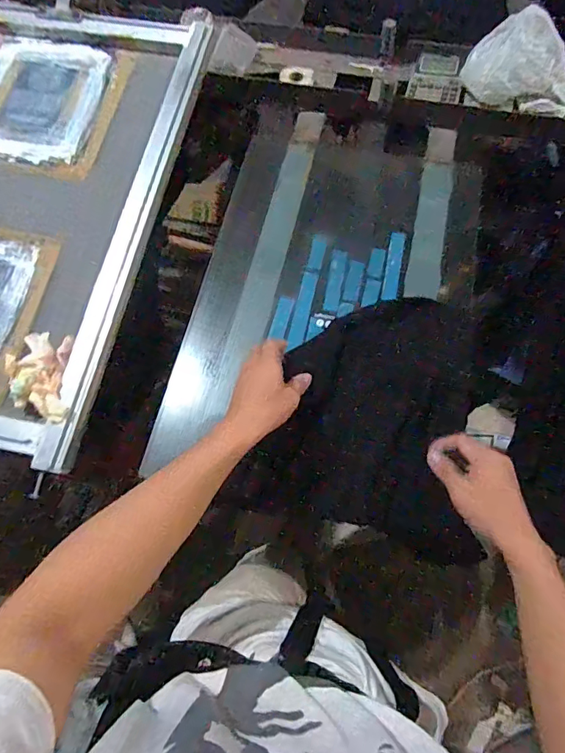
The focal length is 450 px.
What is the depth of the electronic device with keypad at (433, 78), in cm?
81.5
